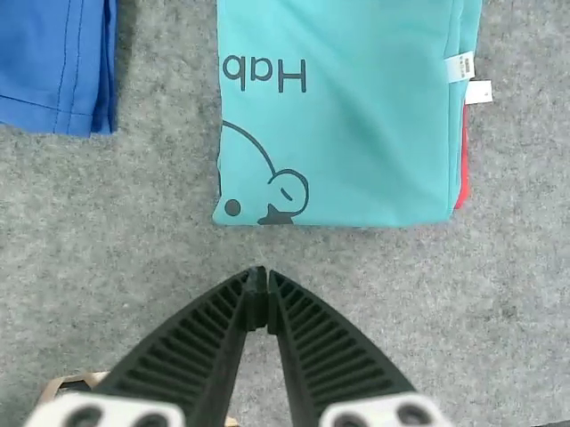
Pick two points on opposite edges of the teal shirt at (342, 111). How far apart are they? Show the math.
Real size ≈ 14.0 cm
Edge pixels: (222, 111), (466, 113)
Size in pixels = √((466 − 222)² + (113 − 111)²) = 244 px
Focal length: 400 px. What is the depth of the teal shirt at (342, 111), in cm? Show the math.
Depth = focal length × real size / size in pixels = 400 × 14.0 / 244 = 23.0 cm
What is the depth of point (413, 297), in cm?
29.4
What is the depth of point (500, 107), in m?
0.291
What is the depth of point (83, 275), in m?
0.254
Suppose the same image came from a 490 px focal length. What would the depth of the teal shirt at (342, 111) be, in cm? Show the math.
Depth = focal length × real size / size in pixels = 490 × 14.0 / 244 = 28.1 cm
